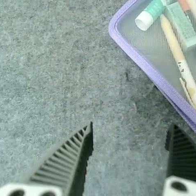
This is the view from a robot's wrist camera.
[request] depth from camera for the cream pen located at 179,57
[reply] I'd say 225 mm.
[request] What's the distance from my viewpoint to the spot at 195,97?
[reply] 212 mm from the camera.
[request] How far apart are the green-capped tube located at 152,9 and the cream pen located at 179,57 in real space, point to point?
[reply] Estimated: 71 mm.
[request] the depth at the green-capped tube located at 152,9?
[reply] It's 234 mm away.
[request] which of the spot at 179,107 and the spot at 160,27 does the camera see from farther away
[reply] My answer is the spot at 160,27.
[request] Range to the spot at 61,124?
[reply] Its depth is about 235 mm.
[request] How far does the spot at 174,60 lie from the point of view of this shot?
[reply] Roughly 227 mm.
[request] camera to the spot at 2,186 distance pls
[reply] I'd say 234 mm.
